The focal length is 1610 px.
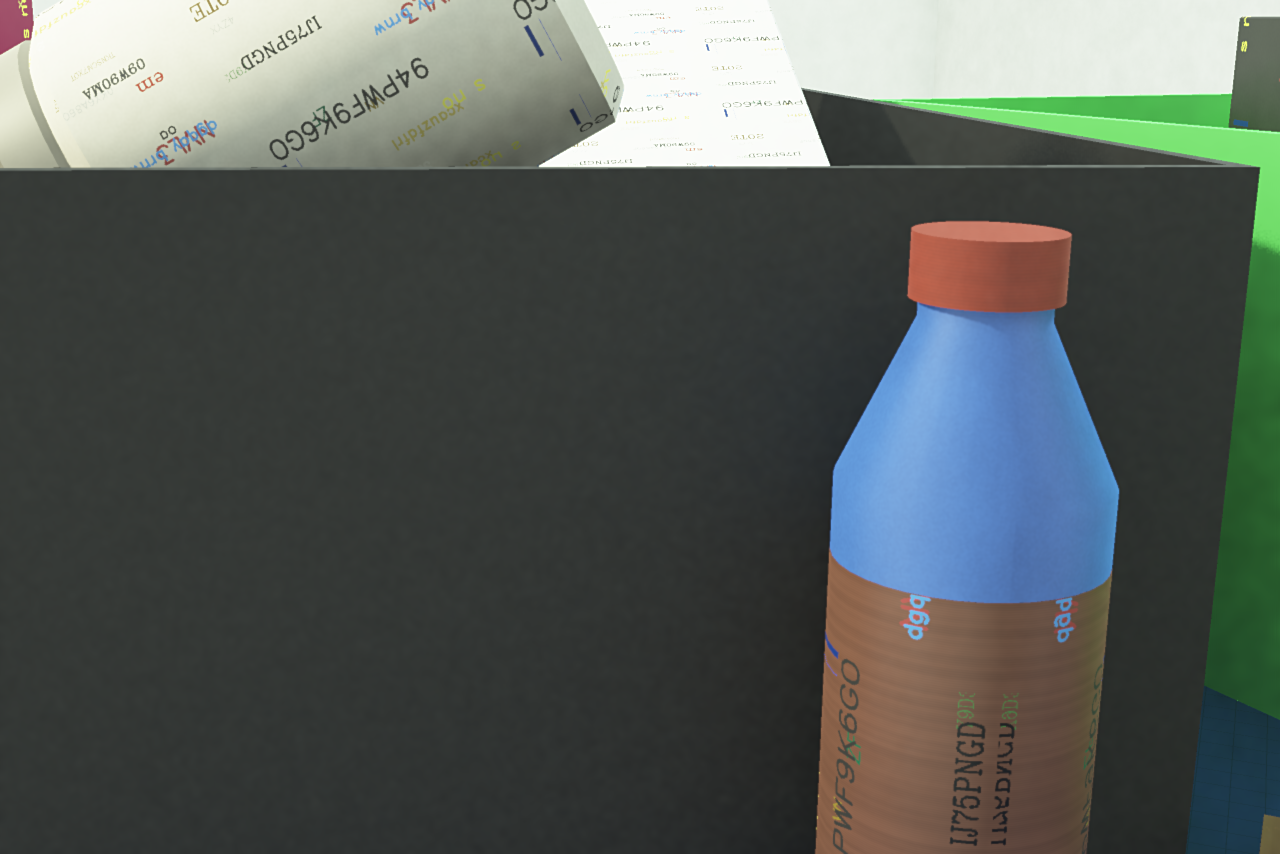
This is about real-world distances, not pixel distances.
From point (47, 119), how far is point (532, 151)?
109 mm

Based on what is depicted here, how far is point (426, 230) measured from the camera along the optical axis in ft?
1.060

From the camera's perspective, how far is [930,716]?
0.305 metres

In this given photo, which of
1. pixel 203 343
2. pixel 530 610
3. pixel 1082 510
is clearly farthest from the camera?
pixel 530 610

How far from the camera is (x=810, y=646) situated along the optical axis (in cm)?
36.1

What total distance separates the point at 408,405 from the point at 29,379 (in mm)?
74

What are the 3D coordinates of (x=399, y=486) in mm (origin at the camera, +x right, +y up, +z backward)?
(-50, -12, -335)

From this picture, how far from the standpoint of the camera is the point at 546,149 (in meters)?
0.383

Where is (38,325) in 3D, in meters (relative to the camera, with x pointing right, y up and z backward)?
(-0.118, 0.020, -0.314)

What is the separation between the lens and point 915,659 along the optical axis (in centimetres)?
30.4

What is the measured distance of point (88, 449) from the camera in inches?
12.68

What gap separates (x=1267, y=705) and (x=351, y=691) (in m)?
0.286

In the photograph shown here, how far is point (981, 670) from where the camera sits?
300 mm

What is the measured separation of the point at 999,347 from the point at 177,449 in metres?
0.164

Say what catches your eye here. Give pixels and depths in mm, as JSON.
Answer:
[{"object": "bottle", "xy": [969, 569], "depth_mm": 296}]

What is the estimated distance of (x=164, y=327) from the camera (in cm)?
31.9

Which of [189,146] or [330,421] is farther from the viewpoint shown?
[189,146]

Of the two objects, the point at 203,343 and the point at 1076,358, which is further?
the point at 1076,358
